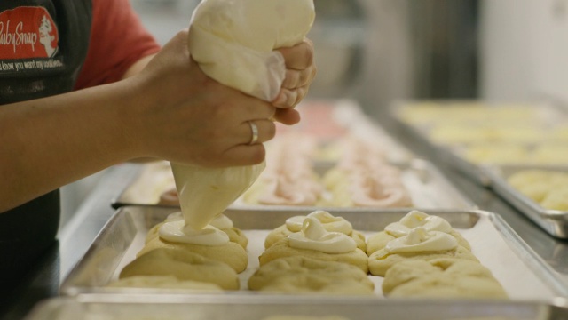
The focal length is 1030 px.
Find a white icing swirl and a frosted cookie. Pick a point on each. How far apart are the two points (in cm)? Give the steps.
White icing swirl: pixel (422, 242), depth ≈ 72.8 cm
Frosted cookie: pixel (311, 277), depth ≈ 67.3 cm
Gap across the image ≈ 8.2 cm
Depth gap = 72.8 − 67.3 = 5.5 cm
Distance = √(gap across the image² + depth gap²) = √(8.2² + 5.5²) = 9.9 cm
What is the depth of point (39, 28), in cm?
77.3
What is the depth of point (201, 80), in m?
0.651
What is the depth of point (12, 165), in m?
0.652
